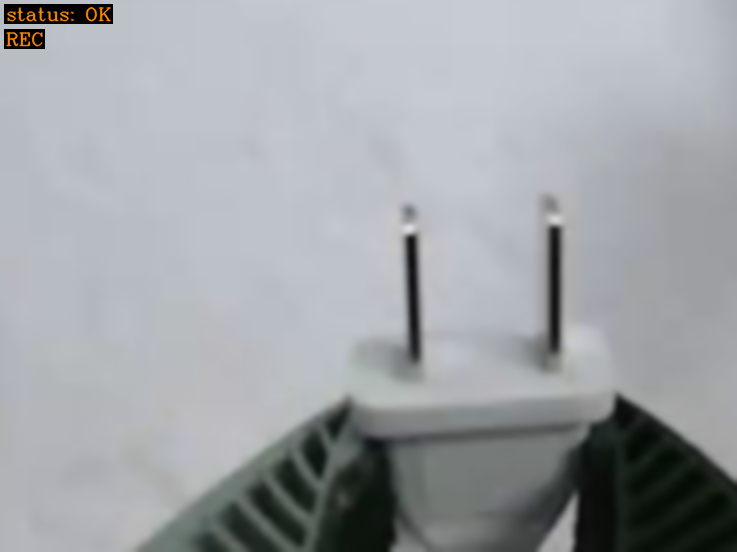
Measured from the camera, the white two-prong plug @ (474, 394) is 11.8 centimetres away.
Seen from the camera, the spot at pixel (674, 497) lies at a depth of 10.9 centimetres.
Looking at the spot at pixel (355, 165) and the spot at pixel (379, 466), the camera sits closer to the spot at pixel (379, 466).
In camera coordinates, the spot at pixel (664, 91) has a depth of 34.4 centimetres.
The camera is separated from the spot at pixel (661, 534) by 10.5 centimetres.
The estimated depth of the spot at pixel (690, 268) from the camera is 33.0 centimetres.
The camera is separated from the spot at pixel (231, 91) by 34.1 centimetres.
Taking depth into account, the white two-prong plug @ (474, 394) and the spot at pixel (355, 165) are 22.2 centimetres apart.
